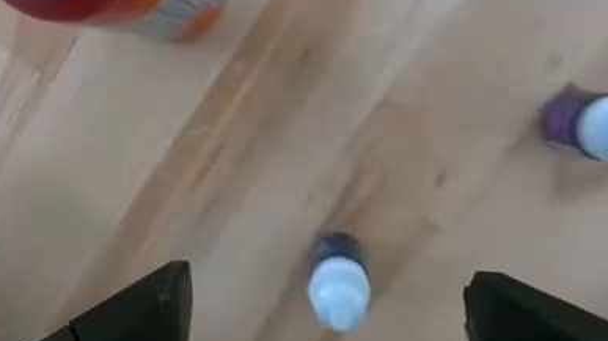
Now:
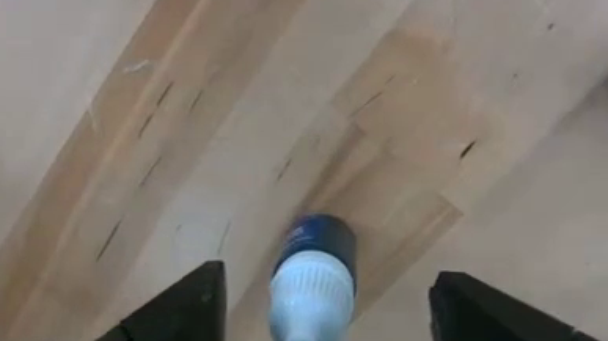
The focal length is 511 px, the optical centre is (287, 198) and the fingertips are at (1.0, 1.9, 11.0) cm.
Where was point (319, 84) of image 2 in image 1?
[332, 138]
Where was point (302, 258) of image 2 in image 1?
[332, 260]
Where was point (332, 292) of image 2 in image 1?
[357, 286]
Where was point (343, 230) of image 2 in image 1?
[355, 242]
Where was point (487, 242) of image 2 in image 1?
[461, 247]
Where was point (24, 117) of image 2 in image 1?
[109, 169]
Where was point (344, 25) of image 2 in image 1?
[348, 97]
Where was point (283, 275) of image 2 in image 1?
[320, 275]
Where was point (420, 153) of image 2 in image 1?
[406, 184]
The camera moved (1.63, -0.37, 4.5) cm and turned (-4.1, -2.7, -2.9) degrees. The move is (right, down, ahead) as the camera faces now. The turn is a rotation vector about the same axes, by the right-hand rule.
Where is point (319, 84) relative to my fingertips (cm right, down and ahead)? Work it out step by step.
In image 1: (332, 138)
Lens distortion: small
Without the rotation = (332, 138) rotated by (4.1, 2.7, 2.9) degrees = (361, 103)
Parallax in x = 361 − 319 = 42 px
Pixels from centre = 361 − 287 = 74 px
Depth = (focal length × move right − pixels from centre × move ahead) / parallax = (511 × 1.63 − 74 × 4.5) / 42 = (832.93 − 333) / 42 = 499.93 / 42 = 11.9 cm
Right of the camera = (x − centre x) × depth / focal length = (319 − 287) × 11.9 / 511 = 0.7 cm
Down from the camera = (y − centre y) × depth / focal length = (84 − 198) × 11.9 / 511 = -2.7 cm
From the fingertips = (right, down, depth) − fingertips = (0.7, -2.7, 11.9) − (1.0, 1.9, 11.0) = (-0.3, -4.6, 0.9) cm
Is that point where the fingertips would close? no
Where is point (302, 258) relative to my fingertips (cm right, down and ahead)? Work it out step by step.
In image 1: (332, 260)
Lens distortion: small
Without the rotation = (332, 260) rotated by (4.1, 2.7, 2.9) degrees = (354, 226)
Parallax in x = 354 − 302 = 52 px
Pixels from centre = 354 − 287 = 67 px
Depth = (focal length × move right − pixels from centre × move ahead) / parallax = (511 × 1.63 − 67 × 4.5) / 52 = (832.93 − 301.5) / 52 = 531.43 / 52 = 10.2 cm
Right of the camera = (x − centre x) × depth / focal length = (302 − 287) × 10.2 / 511 = 0.3 cm
Down from the camera = (y − centre y) × depth / focal length = (258 − 198) × 10.2 / 511 = 1.2 cm
From the fingertips = (right, down, depth) − fingertips = (0.3, 1.2, 10.2) − (1.0, 1.9, 11.0) = (-0.7, -0.7, -0.8) cm
Is that point where the fingertips would close? yes
